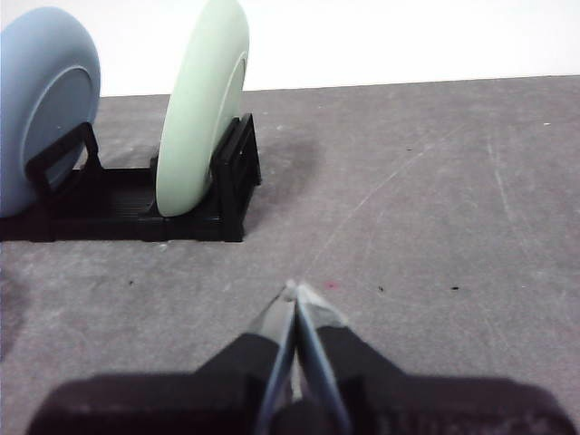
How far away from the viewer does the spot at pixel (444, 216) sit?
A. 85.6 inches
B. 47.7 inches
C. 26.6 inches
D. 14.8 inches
D
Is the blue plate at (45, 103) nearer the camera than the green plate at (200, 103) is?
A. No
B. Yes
A
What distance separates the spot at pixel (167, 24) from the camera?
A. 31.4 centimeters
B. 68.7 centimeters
B
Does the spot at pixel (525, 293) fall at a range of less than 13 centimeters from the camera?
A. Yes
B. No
B
